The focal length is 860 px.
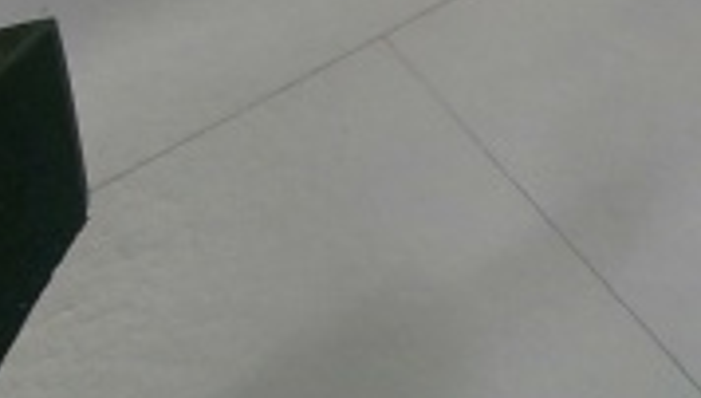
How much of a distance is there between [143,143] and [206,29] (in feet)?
0.097

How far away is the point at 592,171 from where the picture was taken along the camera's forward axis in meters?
0.158

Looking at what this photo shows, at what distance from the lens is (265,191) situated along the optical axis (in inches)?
6.17

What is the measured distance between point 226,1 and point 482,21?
54 millimetres

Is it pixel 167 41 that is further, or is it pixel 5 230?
pixel 167 41

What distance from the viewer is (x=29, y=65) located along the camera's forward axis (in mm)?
86

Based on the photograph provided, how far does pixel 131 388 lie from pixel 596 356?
0.245 feet

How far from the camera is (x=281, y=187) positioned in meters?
0.157

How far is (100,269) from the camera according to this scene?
0.149 metres

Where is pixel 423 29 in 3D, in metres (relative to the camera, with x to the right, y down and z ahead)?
(0.015, -0.035, 0.175)

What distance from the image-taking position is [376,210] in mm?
154

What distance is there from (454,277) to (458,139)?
2.8cm

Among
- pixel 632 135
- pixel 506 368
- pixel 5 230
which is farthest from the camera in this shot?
pixel 632 135

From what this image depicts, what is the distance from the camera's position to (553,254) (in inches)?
5.89

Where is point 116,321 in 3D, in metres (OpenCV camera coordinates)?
(-0.038, 0.020, 0.145)

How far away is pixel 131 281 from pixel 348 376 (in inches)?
1.58

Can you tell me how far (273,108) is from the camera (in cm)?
16.5

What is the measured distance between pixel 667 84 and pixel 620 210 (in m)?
0.032

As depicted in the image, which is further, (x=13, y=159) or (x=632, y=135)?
(x=632, y=135)

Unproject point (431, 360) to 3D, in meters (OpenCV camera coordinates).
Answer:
(0.013, 0.026, 0.141)

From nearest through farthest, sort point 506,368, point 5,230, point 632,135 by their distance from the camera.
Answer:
1. point 5,230
2. point 506,368
3. point 632,135

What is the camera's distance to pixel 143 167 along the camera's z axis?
16.0cm

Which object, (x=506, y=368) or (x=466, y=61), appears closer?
(x=506, y=368)
